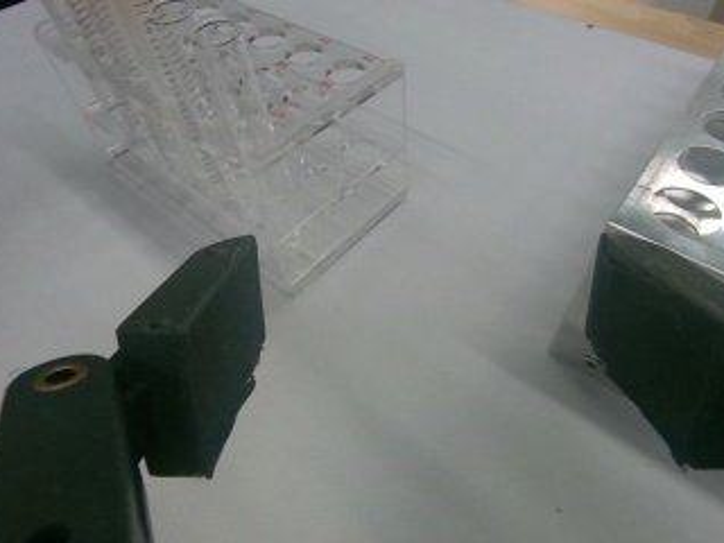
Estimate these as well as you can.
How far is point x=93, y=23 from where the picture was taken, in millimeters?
194 millimeters.

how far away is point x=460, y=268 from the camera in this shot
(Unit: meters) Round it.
0.22 meters.

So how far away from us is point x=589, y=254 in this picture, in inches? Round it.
9 inches.

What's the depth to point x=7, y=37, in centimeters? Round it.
39 centimeters.

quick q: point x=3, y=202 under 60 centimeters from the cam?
Yes.

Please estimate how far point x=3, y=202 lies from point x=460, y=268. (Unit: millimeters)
242 millimeters.

